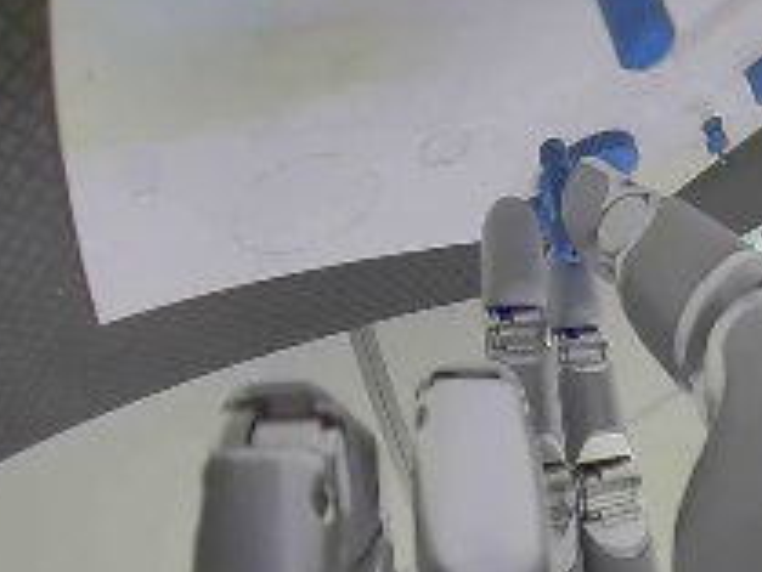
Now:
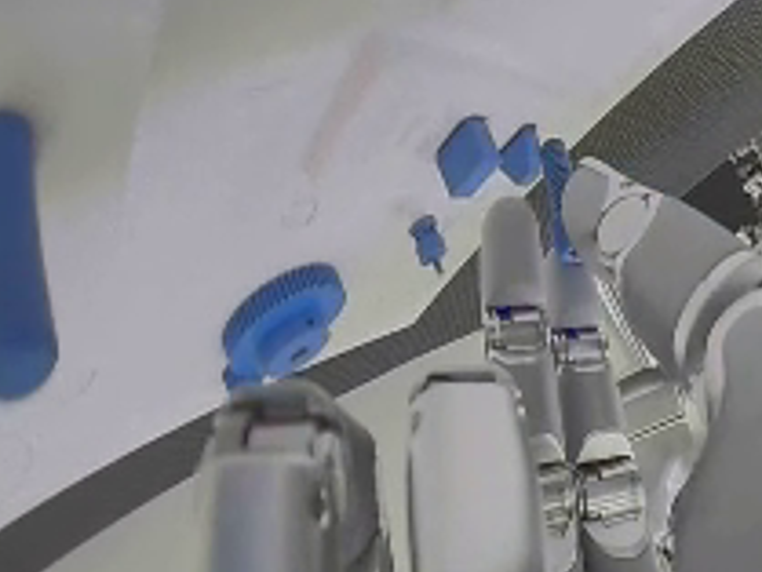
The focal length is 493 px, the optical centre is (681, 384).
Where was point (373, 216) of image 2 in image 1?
[680, 107]
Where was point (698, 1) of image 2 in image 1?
out of view
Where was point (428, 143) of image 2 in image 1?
[747, 60]
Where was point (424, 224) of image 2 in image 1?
[713, 123]
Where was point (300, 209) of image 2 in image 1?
[649, 80]
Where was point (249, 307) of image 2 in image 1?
[573, 151]
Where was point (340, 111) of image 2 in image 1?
[716, 15]
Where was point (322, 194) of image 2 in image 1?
[668, 74]
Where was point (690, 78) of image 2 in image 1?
out of view
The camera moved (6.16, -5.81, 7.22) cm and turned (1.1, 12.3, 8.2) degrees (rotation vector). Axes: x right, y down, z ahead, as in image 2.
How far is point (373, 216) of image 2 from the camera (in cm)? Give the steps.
In image 1: (680, 107)
Lens distortion: too large to triangulate
Depth by eye ≈ 19.0 cm
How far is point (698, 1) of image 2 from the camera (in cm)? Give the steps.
In image 1: out of view, so can't triangulate
Depth by eye ≈ 20.7 cm
